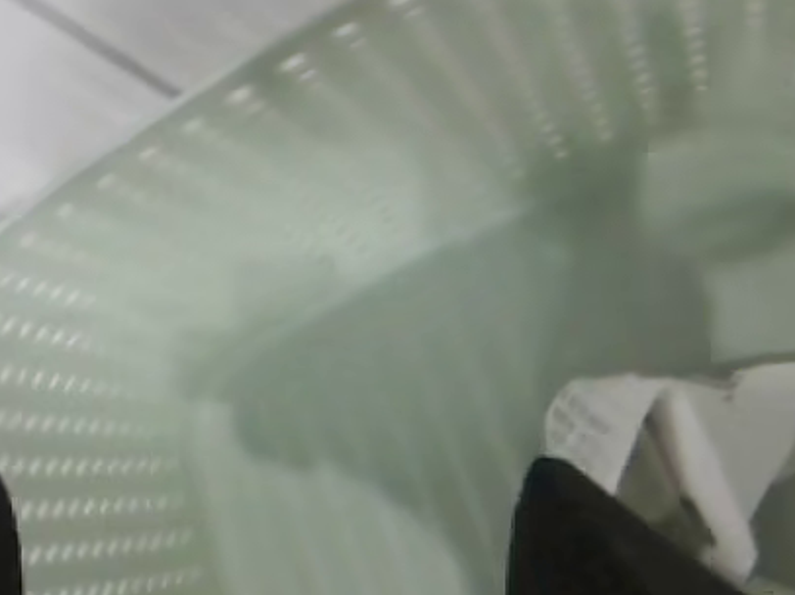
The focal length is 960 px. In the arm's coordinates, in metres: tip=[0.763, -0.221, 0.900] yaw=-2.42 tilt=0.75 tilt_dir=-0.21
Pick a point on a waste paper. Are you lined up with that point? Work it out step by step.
Waste paper: pixel (711, 439)
Where the gripper would land if lowered straight down: (507, 511)
Gap right in the image ≈ 0.046 m
Gap up in the image ≈ 0.014 m
Image right, in the arm's axes = (cos(yaw), sin(yaw)) = (cos(-2.42), sin(-2.42)) = (-0.751, -0.661)
Image up, in the arm's axes = (-sin(yaw), cos(yaw)) = (0.661, -0.751)
Move = gap right * image right + gap up * image up = 0.046 * (-0.751, -0.661) + 0.014 * (0.661, -0.751) = (-0.025, -0.041) m
Target = tip + move = (0.763, -0.221) + (-0.025, -0.041) = (0.738, -0.262) m
Length of the move = sqrt((-0.025)^2 + (-0.041)^2) = 0.048 m
Lined up (within 0.02 m)? 0.048 >= 0.02, so no
